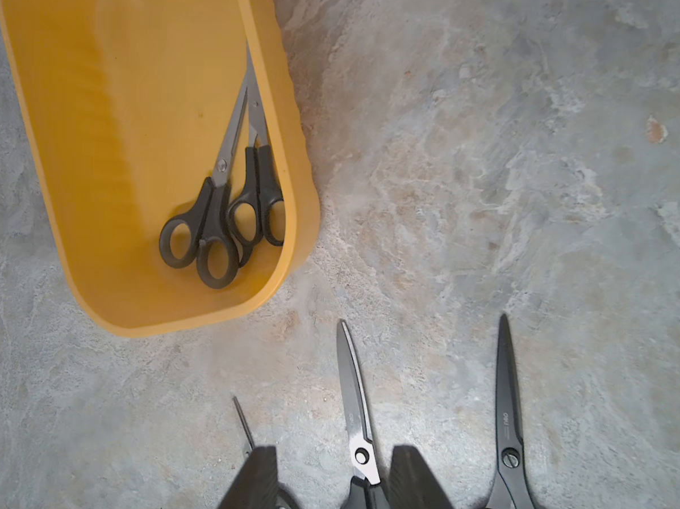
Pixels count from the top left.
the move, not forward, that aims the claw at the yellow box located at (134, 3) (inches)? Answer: left: 5.7 / up: 4.3
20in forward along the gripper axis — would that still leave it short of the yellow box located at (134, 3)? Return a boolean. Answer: false
